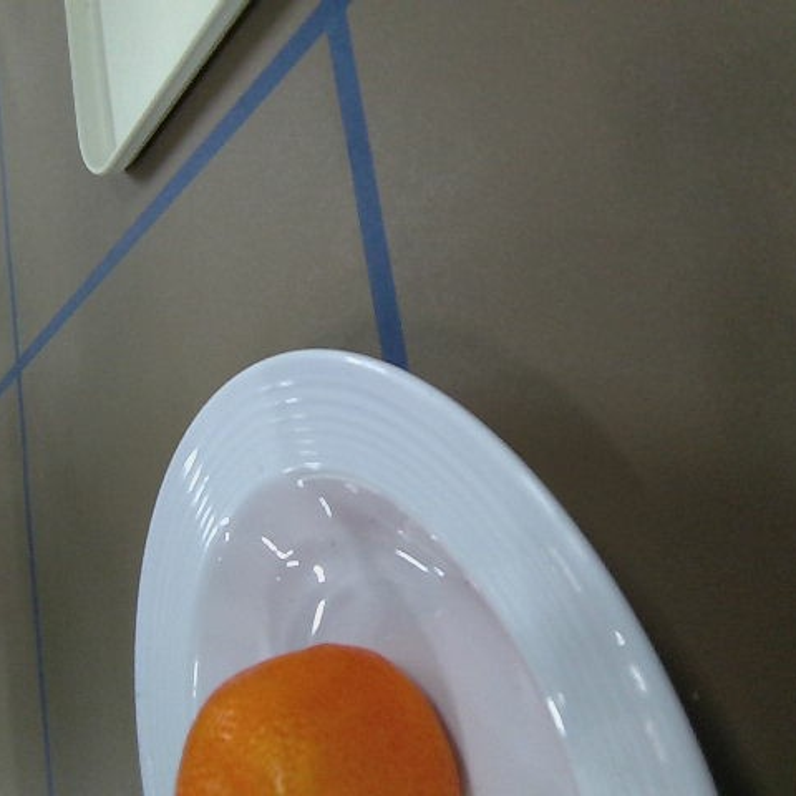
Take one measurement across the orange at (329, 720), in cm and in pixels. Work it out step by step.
Physical size ≈ 5.9 cm
Edges: (196, 720), (441, 720)
Apparent size = 441 - 196 = 245 px
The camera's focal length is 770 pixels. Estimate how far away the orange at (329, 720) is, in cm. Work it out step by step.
Distance = focal length · physical size / apparent size = 770 · 5.9 / 245 = 18.5 cm
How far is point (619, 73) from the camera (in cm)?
15.8
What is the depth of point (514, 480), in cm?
13.3
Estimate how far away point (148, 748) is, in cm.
26.7
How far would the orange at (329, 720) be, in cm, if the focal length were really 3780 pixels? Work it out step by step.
Distance = focal length · physical size / apparent size = 3780 · 5.9 / 245 = 91.0 cm
